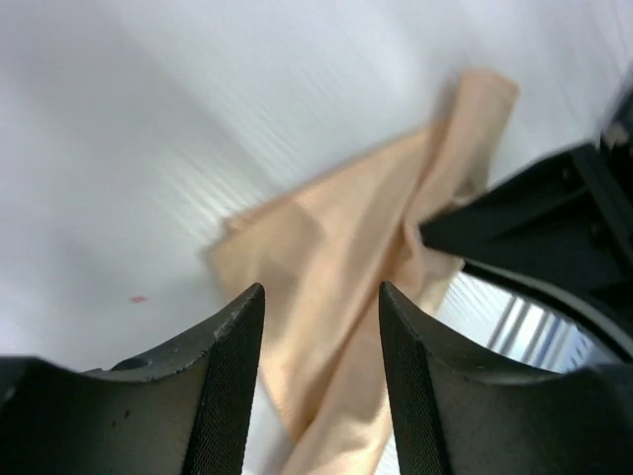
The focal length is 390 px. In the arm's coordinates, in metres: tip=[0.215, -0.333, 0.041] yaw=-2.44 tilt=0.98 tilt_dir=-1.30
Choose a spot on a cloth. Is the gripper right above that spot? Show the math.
Cloth: pixel (321, 246)
Where the gripper would land: (274, 277)
Error right in the picture ≈ 0.026 m
Error up in the picture ≈ 0.014 m
Picture right, in the arm's axes = (cos(yaw), sin(yaw)) = (cos(-2.44), sin(-2.44)) = (-0.764, -0.645)
Picture up, in the arm's axes = (-sin(yaw), cos(yaw)) = (0.645, -0.764)
Move = error right × picture right + error up × picture up = 0.026 × (-0.764, -0.645) + 0.014 × (0.645, -0.764) = (-0.011, -0.027) m
Target = tip + move = (0.215, -0.333) + (-0.011, -0.027) = (0.204, -0.360) m
Length of the move = √((-0.011)² + (-0.027)²) = 0.029 m
Lined up (within 0.02 m)? 0.029 ≥ 0.02, so no
